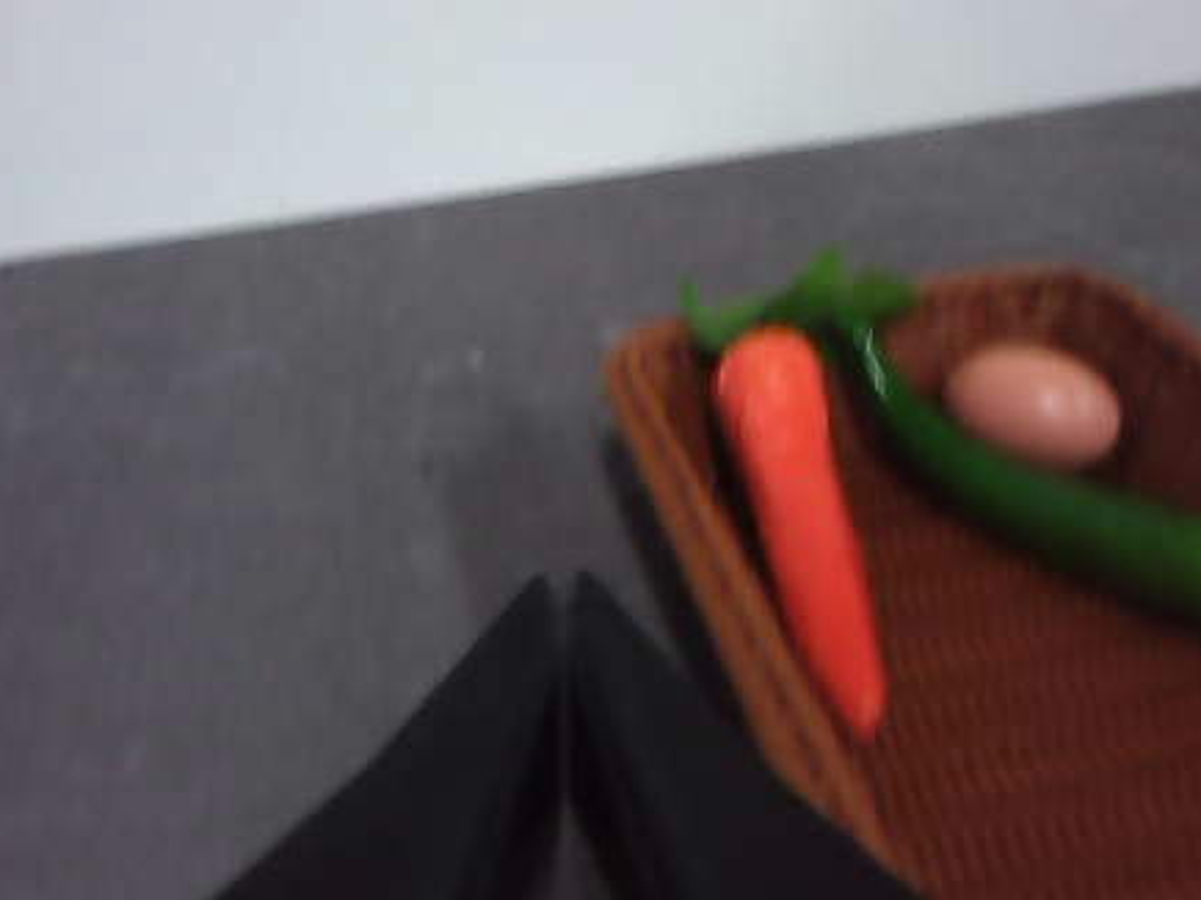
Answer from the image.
Operator: Quick check: width of the carrot (inches)?
Robot: 1.1 inches
Operator: From where the camera stands, is the wicker basket or the green pepper closer?
Robot: the wicker basket
Operator: i need the depth for the egg
(Unit: inches)
Robot: 16.8 inches
